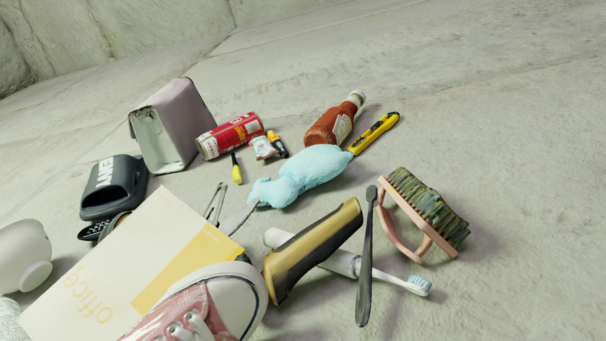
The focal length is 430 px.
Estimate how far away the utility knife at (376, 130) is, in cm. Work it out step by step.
Edge pixels: (351, 152), (398, 112)
Real size parallel to the image plane ≈ 10.6 cm
Size in the image = √((398 - 351)² + (152 - 112)²) = 62 px
Depth = focal length × real size / size in the image = 430 × 10.6 / 62 = 73.5 cm
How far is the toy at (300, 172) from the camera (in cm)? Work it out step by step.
Edge pixels: (247, 203), (339, 148)
Real size parallel to the image plane ≈ 16.4 cm
Size in the image = √((339 - 247)² + (203 - 148)²) = 107 px
Depth = focal length × real size / size in the image = 430 × 16.4 / 107 = 65.9 cm
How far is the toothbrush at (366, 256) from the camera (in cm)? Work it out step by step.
Edge pixels: (374, 185), (361, 327)
Real size parallel to the image plane ≈ 14.9 cm
Size in the image = √((374 - 361)² + (327 - 185)²) = 143 px
Depth = focal length × real size / size in the image = 430 × 14.9 / 143 = 44.8 cm
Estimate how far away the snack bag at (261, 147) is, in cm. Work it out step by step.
Edge pixels: (257, 136), (268, 157)
Real size parallel to the image plane ≈ 4.4 cm
Size in the image = √((268 - 257)² + (157 - 136)²) = 24 px
Depth = focal length × real size / size in the image = 430 × 4.4 / 24 = 78.8 cm
